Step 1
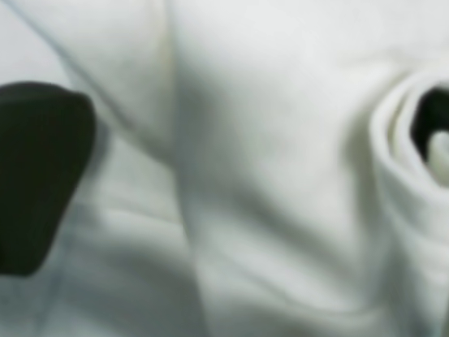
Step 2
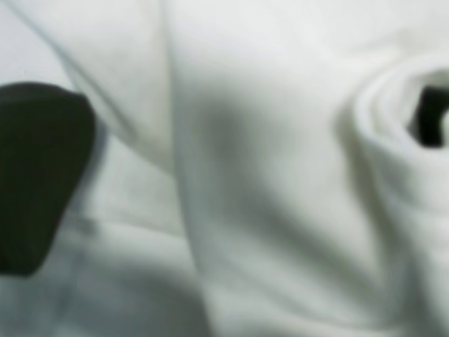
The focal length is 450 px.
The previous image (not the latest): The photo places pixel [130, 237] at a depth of 15.3 cm.
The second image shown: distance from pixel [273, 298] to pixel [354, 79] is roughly 6.7 cm
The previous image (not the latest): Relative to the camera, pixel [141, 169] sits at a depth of 14.9 cm.
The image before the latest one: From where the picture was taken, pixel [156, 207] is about 15.0 cm away.
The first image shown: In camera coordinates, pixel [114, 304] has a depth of 16.2 cm.
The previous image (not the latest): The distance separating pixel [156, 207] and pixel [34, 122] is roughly 5.4 cm.
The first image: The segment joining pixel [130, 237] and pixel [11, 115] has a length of 6.6 cm.
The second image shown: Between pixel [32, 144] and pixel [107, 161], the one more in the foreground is pixel [32, 144].
